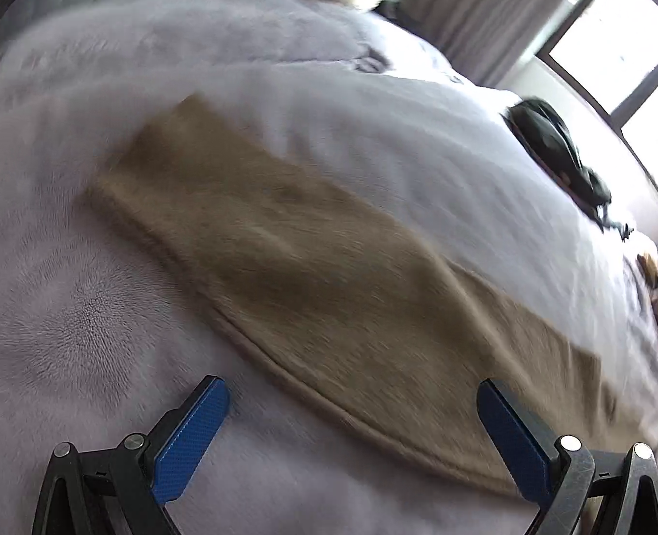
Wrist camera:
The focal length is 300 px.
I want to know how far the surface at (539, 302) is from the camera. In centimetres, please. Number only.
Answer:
16.8
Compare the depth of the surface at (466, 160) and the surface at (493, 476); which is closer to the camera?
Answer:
surface at (493, 476)
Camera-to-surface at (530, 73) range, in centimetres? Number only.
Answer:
109.0
